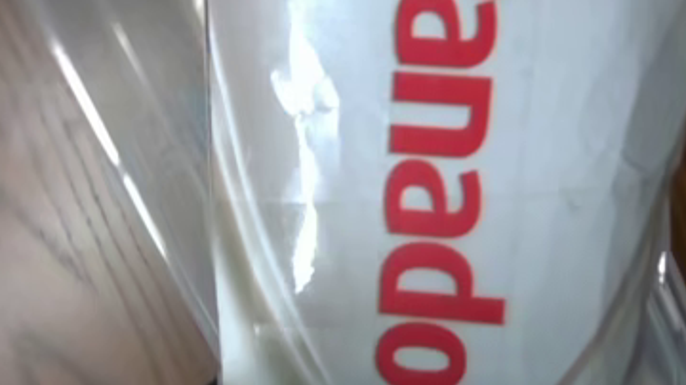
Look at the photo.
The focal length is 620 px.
By my estimate, point x=12, y=244 is 310 mm from the camera.
In camera coordinates, point x=170, y=364 has a depth of 309 mm.
In this image, the depth of point x=18, y=130 is roughly 298 mm.
The distance from the camera to point x=130, y=305 comes out to 306 mm.
Point x=130, y=305 and point x=18, y=130 sit about 96 mm from each other.
The range from the camera to point x=176, y=357 is 308 mm.
Seen from the camera, point x=164, y=182 lies at a depth of 291 mm.
